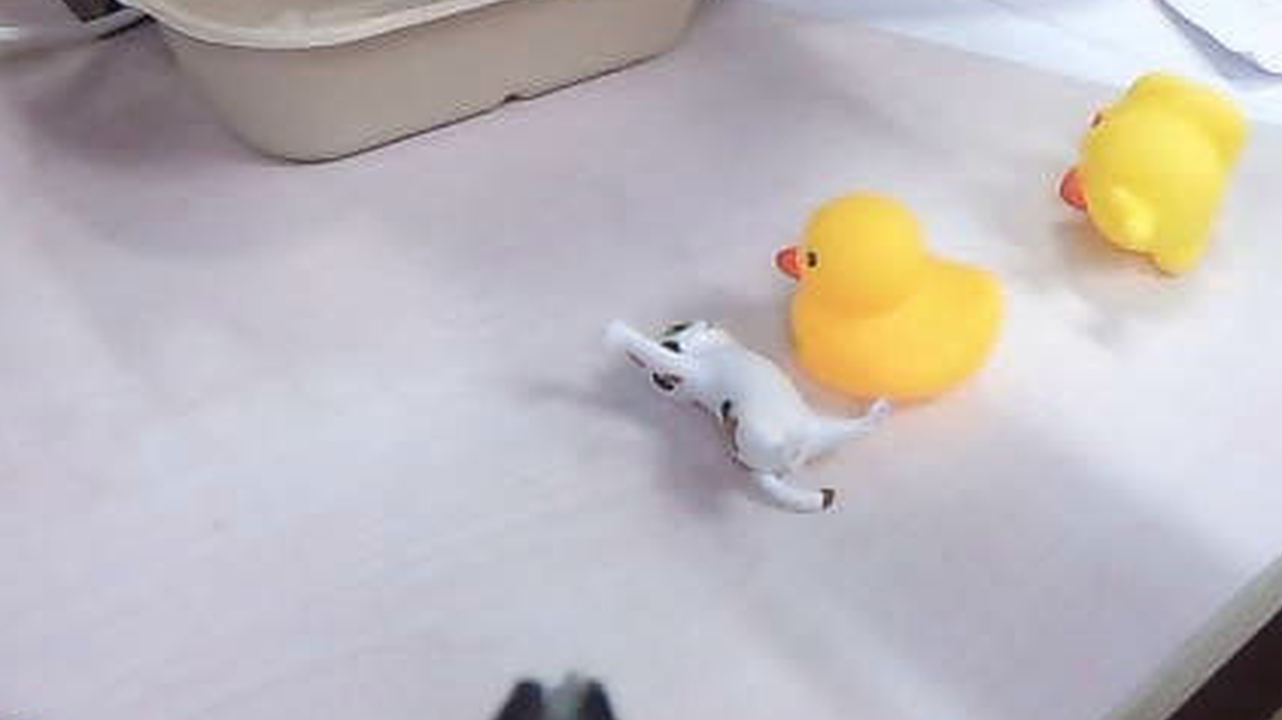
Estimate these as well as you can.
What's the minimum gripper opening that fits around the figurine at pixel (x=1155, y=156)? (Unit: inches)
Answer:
It measures about 1.4 inches.
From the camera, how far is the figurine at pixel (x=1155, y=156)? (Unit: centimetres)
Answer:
Around 34.8 centimetres.
